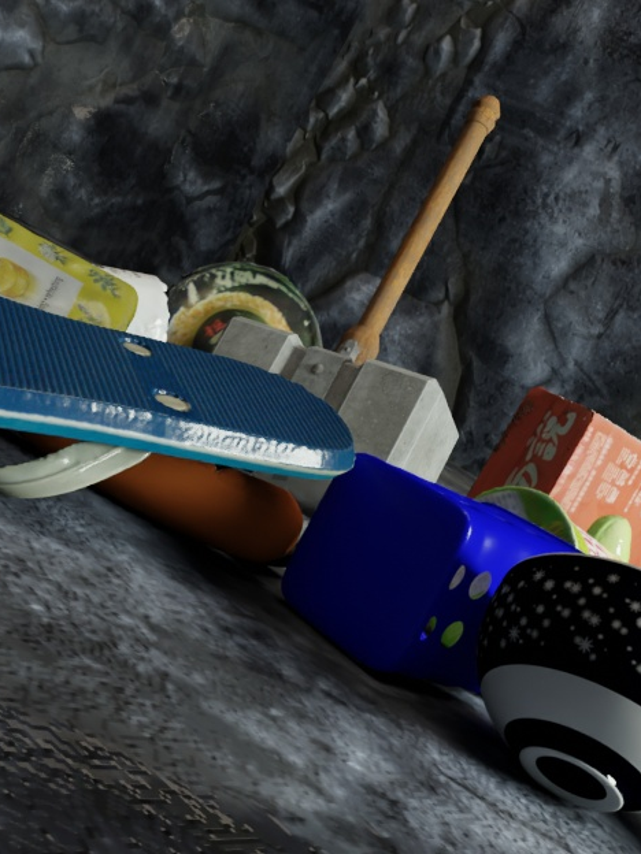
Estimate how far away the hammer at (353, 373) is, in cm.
86.9
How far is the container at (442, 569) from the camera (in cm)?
58.6
